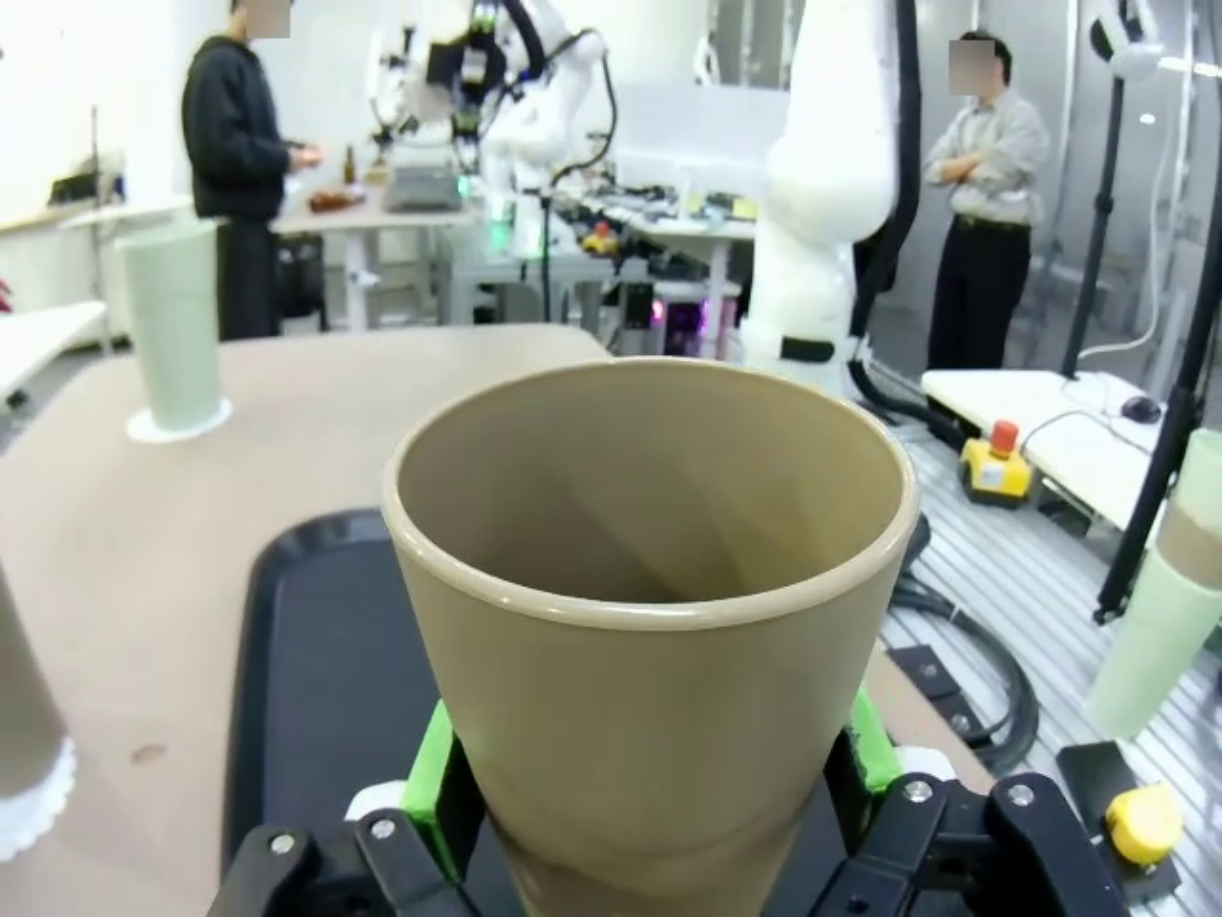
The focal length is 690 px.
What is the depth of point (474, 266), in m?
2.076
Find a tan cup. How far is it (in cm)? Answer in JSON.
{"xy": [652, 549], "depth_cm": 14.4}
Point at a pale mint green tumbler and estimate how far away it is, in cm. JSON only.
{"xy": [167, 262], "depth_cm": 41.2}
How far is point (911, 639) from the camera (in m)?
0.559
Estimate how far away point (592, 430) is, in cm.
13.2
